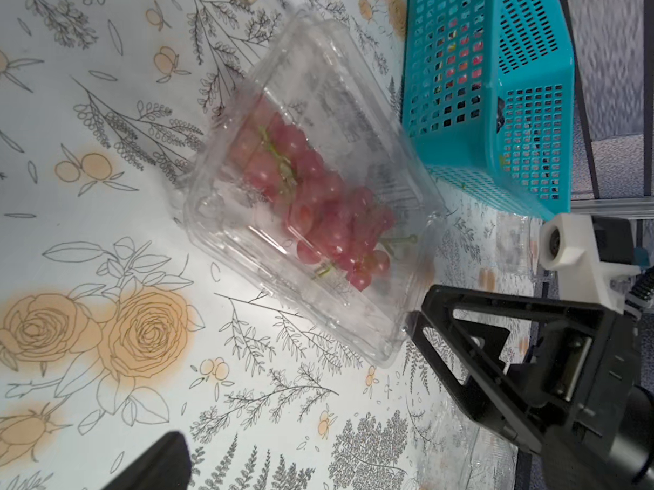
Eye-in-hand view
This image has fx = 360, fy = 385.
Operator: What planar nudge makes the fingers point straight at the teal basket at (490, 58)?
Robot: right 9.5 centimeters / up 7.8 centimeters
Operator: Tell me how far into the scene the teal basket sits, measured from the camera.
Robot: 26.7 centimeters
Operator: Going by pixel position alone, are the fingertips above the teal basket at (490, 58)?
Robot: no
